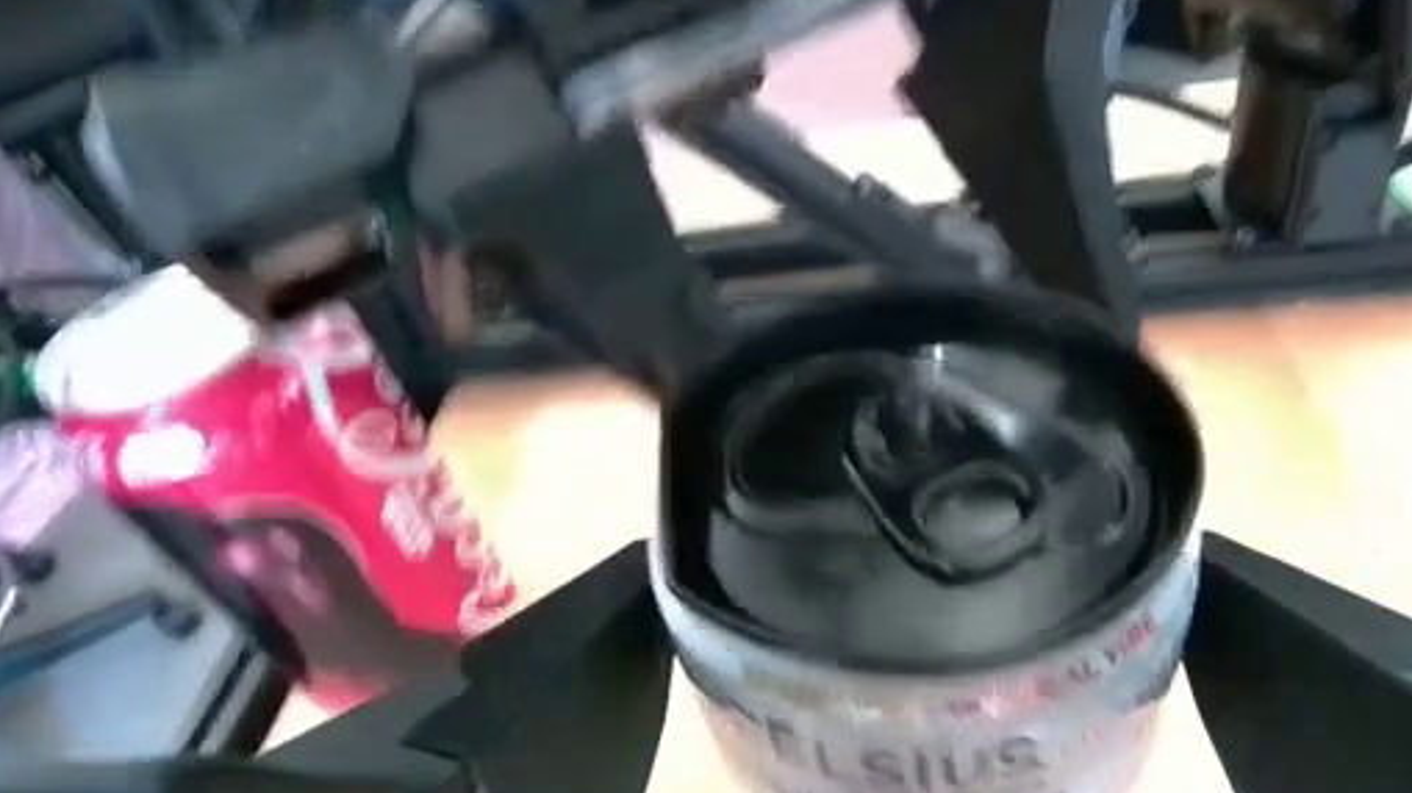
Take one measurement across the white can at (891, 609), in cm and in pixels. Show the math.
True size ≈ 5.1 cm
Edges: (658, 609), (1191, 609)
Apparent size = 1191 - 658 = 533 px
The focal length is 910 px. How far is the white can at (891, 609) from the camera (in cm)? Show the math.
Distance from the camera = focal length × true size / apparent size = 910 × 5.1 / 533 = 8.7 cm
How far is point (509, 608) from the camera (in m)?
0.28
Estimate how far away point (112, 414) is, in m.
0.18
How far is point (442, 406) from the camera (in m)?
0.38
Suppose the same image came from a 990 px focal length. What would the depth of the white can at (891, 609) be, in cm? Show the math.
Distance from the camera = focal length × true size / apparent size = 990 × 5.1 / 533 = 9.5 cm
